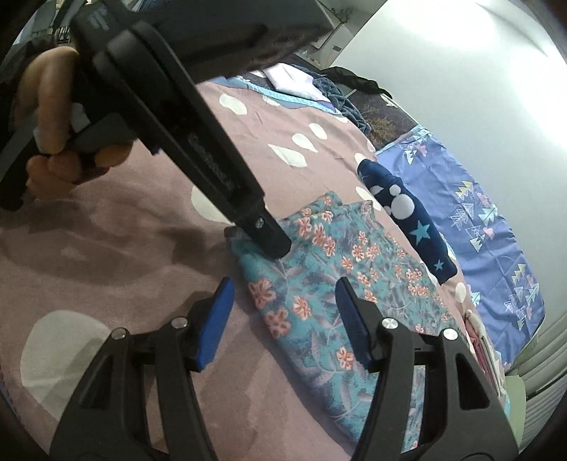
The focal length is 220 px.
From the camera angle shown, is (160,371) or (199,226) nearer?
(160,371)

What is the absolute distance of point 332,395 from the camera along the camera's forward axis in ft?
0.37

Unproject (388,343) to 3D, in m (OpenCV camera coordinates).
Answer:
(0.039, 0.044, 0.067)

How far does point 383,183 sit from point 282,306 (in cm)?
46.8

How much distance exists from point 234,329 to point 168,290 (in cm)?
4.9

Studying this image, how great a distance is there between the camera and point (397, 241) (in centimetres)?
34.2

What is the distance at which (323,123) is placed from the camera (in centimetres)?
65.4

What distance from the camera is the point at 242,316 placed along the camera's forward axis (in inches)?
5.37

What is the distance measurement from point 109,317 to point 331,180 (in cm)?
36.4

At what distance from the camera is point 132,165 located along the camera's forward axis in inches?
6.01

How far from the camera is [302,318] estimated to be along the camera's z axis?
0.14 metres

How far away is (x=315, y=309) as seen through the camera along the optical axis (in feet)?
0.50

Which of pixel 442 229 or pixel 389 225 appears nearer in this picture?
pixel 389 225

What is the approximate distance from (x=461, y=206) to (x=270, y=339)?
1156 millimetres

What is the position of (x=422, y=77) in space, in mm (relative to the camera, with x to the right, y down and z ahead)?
(955, -1021, 1008)

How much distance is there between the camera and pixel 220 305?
97 mm

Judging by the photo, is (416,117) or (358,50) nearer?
(416,117)
